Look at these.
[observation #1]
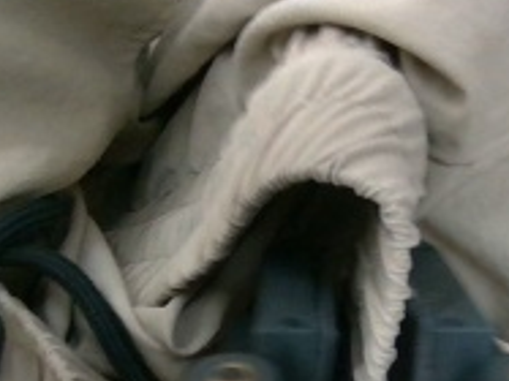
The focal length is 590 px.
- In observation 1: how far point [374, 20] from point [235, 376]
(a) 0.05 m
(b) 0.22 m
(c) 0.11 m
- a
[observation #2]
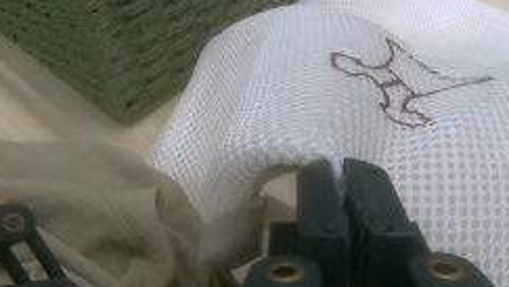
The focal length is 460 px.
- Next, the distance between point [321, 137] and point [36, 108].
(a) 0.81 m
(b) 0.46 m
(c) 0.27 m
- c
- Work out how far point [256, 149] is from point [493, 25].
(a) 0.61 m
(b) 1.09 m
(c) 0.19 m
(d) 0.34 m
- d
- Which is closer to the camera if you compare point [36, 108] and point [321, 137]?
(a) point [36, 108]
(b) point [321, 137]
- b
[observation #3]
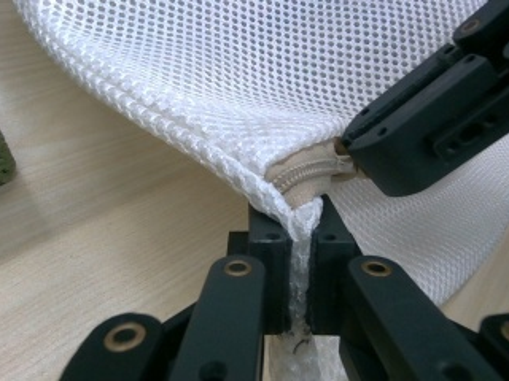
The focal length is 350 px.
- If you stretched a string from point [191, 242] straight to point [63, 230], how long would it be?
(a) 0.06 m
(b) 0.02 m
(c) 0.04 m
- a
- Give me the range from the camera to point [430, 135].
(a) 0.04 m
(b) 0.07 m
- b
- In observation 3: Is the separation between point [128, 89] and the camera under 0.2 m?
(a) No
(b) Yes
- b
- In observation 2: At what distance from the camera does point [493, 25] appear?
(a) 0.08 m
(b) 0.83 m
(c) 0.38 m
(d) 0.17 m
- c
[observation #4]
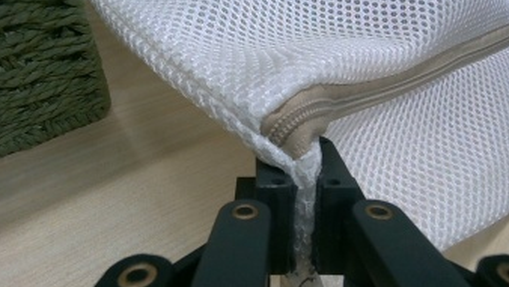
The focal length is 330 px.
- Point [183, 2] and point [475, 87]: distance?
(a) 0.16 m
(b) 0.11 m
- a
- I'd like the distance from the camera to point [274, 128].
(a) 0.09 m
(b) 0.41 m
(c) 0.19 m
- a
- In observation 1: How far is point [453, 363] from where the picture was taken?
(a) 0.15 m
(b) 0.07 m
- b
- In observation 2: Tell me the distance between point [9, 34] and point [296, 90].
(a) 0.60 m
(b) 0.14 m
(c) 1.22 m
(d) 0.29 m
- d
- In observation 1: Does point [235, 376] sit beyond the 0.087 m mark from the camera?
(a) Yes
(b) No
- b
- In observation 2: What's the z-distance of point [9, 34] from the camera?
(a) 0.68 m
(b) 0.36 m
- b
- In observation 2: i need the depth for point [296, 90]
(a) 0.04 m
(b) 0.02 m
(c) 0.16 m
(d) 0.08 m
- c
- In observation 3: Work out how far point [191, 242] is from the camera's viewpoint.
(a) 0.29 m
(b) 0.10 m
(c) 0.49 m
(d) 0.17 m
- d
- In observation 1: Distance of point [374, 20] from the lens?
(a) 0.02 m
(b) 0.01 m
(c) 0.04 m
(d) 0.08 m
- d
